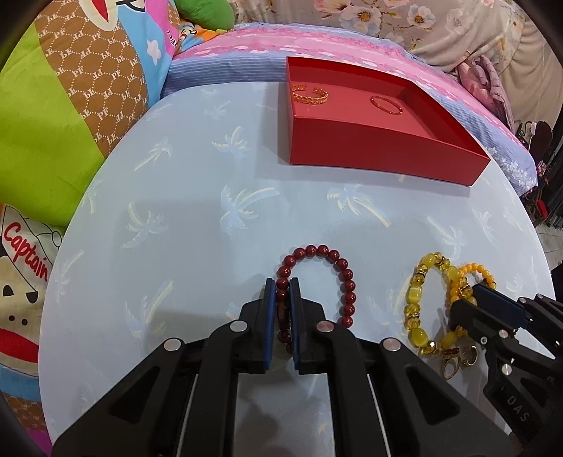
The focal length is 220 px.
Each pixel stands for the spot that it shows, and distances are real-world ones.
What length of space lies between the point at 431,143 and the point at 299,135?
0.407 feet

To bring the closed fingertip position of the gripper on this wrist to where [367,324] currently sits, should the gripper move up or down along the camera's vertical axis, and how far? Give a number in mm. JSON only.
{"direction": "down", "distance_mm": 24}

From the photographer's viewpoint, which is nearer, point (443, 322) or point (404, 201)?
point (443, 322)

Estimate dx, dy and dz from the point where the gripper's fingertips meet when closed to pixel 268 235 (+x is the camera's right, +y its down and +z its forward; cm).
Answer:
(-0.9, -3.0, 1.6)

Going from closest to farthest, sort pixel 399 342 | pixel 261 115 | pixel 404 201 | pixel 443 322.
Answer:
1. pixel 399 342
2. pixel 443 322
3. pixel 404 201
4. pixel 261 115

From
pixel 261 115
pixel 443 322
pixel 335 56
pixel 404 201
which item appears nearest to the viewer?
pixel 443 322

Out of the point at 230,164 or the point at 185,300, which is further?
the point at 230,164

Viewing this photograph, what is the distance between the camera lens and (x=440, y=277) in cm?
13.2

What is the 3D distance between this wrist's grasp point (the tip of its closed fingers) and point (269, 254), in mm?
21

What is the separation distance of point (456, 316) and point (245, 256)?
154mm

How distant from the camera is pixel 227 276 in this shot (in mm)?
129

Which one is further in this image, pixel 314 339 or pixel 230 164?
pixel 230 164

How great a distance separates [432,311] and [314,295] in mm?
90

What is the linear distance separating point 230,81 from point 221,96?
0.115 m

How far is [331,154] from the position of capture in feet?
0.574

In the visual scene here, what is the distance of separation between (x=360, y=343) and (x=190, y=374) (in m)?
0.065

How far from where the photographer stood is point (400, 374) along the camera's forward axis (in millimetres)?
49

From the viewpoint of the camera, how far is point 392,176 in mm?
188

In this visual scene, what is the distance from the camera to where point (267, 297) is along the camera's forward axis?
0.332 ft

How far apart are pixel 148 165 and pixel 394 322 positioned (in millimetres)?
251

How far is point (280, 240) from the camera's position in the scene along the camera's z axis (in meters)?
0.145

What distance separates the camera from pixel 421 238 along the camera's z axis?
151 mm

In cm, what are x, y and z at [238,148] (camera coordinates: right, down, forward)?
(-4.2, -7.7, 19.7)

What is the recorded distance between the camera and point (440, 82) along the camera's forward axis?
0.474 m

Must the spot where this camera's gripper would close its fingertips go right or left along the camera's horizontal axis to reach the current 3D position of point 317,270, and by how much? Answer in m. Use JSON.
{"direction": "right", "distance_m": 0.023}

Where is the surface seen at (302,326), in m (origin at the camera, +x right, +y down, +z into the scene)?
(0.008, 0.039, 0.080)

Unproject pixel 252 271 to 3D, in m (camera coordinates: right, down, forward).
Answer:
(-0.018, 0.027, 0.132)
